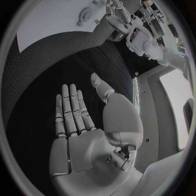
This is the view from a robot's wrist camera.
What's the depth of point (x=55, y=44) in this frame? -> approx. 15.3 cm
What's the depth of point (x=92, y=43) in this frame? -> approx. 43.4 cm
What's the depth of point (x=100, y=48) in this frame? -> approx. 127.2 cm
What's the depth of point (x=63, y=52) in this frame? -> approx. 23.3 cm
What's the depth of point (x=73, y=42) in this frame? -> approx. 23.4 cm
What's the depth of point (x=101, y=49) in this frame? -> approx. 128.7 cm
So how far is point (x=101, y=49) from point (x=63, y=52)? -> approx. 139.9 cm
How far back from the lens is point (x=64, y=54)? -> approx. 25.6 cm
